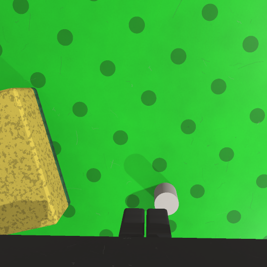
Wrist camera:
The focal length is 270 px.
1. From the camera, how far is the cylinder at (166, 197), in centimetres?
22.9
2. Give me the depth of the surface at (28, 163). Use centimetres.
21.6
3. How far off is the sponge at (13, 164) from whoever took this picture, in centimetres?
21.7
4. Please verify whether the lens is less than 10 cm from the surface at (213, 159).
No
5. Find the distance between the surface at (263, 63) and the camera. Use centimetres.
22.8
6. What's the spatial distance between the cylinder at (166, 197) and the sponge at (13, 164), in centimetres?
12.6
